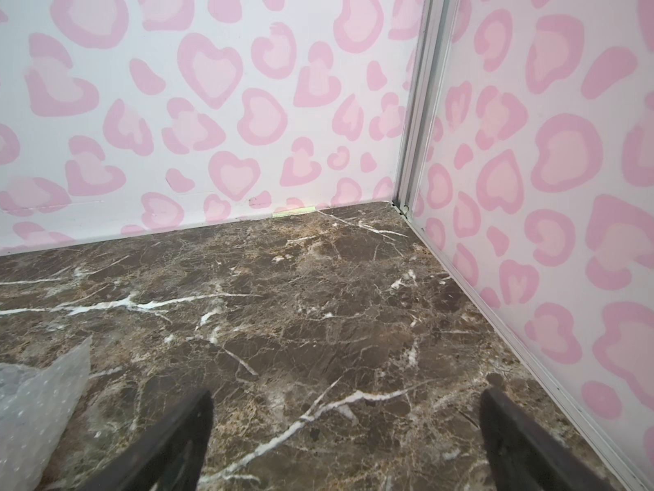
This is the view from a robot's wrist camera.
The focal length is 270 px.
[INFO] the point at <271, 31> distance from viewpoint: 13.8 inches.
[INFO] the point at <522, 103> distance from viewpoint: 11.6 inches.
[INFO] the point at <496, 233> distance from viewpoint: 13.9 inches.
[INFO] the point at <524, 25> distance from viewpoint: 11.1 inches.
[INFO] the point at <265, 132> distance from viewpoint: 16.3 inches.
[INFO] the point at <19, 46> distance from viewpoint: 12.2 inches.
